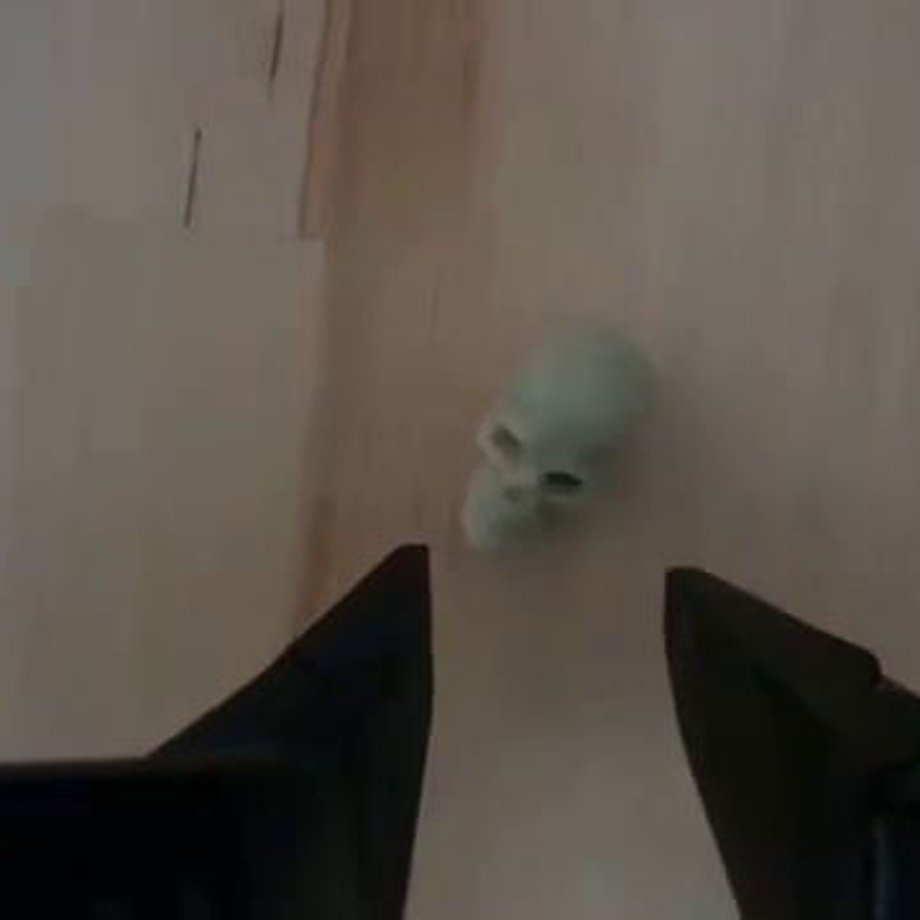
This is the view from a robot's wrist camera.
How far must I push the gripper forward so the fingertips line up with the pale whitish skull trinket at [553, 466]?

1.6 cm.

